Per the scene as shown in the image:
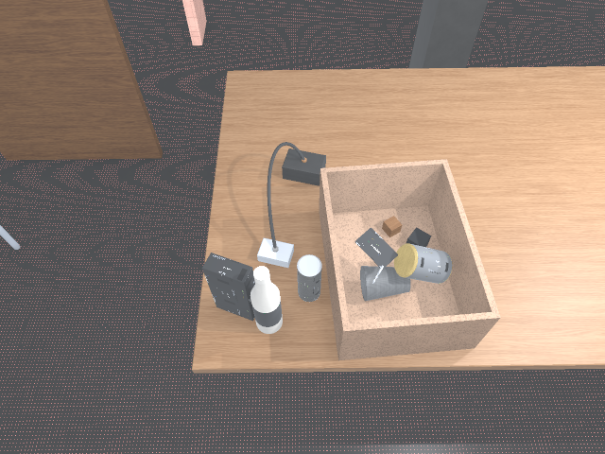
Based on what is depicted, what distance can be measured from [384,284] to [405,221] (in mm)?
239

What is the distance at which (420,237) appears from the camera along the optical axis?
45.49 inches

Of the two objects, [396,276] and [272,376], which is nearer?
[396,276]

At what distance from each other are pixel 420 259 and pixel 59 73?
1.81 metres

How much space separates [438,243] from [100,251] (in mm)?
1616

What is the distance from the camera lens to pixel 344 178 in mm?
1134

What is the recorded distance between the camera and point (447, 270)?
3.417ft

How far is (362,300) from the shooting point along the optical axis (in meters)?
1.11

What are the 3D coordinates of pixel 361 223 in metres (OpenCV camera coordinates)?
(0.152, -0.009, 1.230)

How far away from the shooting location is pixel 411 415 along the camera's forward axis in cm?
179.1

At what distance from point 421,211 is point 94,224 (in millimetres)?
1660

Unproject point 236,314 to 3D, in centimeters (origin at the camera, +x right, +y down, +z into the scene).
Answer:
(-15.0, 20.0, 109.3)

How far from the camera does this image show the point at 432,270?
40.28 inches

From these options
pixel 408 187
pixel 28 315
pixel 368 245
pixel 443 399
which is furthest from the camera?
pixel 28 315

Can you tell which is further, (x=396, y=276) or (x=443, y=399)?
(x=443, y=399)

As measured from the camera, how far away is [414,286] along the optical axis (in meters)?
1.13

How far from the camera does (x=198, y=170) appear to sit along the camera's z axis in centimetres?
246.1

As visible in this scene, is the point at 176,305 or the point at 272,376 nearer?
the point at 272,376

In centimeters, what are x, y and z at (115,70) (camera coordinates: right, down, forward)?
(-79.5, -66.7, 204.1)

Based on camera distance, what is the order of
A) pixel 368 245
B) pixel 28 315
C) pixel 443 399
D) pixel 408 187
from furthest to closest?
pixel 28 315, pixel 443 399, pixel 408 187, pixel 368 245

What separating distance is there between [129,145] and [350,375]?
5.084ft

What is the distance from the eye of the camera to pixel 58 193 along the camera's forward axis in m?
2.39

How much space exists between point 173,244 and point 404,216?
4.276 ft
